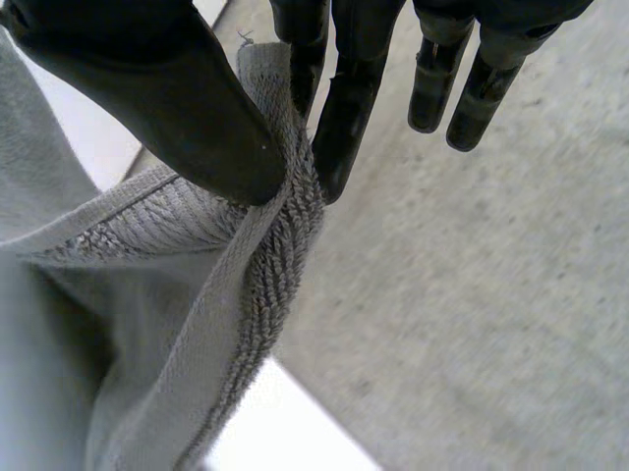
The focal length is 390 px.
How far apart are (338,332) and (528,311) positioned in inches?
11.06

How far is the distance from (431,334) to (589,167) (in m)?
0.313

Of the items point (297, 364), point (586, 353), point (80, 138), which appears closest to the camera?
point (586, 353)

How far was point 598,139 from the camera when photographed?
20.38 inches

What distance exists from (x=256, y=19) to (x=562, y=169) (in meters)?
0.726

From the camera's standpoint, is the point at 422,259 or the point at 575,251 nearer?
the point at 575,251

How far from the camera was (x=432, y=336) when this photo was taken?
0.567 meters

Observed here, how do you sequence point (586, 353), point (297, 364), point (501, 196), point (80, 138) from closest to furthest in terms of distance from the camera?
point (586, 353)
point (501, 196)
point (297, 364)
point (80, 138)

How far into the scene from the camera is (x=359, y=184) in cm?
67.7

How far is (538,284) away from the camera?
516 mm

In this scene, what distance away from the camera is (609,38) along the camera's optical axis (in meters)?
0.538

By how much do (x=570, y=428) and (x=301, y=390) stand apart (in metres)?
0.373

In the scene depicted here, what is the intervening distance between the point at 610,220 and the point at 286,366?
525 millimetres

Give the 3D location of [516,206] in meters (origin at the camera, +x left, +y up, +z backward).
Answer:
(-0.292, 0.037, -0.549)

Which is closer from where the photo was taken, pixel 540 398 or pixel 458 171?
pixel 540 398

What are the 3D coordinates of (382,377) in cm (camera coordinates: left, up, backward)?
(-10.9, -22.1, -58.8)

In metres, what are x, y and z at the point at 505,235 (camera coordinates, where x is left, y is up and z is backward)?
(-0.276, -0.004, -0.548)

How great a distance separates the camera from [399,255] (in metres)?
0.616

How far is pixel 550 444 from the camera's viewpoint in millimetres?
474

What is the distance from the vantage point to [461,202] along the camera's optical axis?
0.587 m

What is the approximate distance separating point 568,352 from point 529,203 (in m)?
0.202

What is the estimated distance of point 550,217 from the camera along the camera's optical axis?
52.6 centimetres
